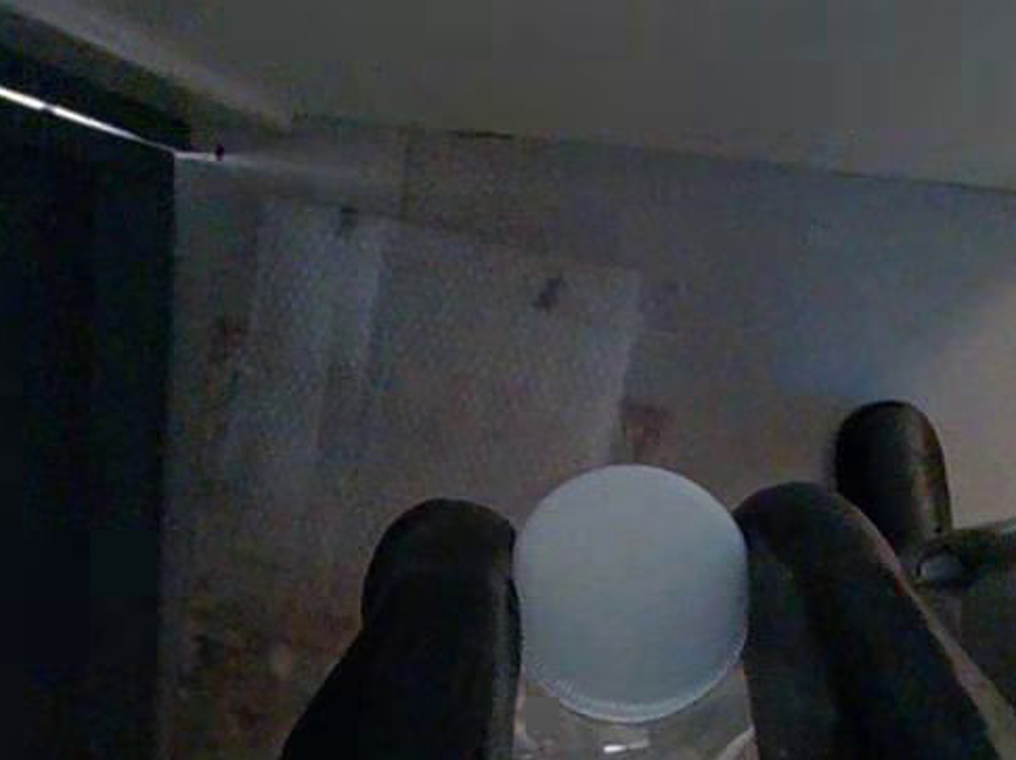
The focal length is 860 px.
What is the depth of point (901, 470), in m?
0.57
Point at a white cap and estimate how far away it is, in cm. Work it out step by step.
Position in the image: (631, 557)
Edge pixels: (631, 465), (631, 721)
Size in the image = 721 − 465 = 256 px
Actual size ≈ 3.0 cm
Depth = focal length × actual size ÷ size in the image = 860 × 3.0 ÷ 256 = 10.1 cm
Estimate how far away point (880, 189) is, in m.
0.58
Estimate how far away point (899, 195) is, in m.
0.57
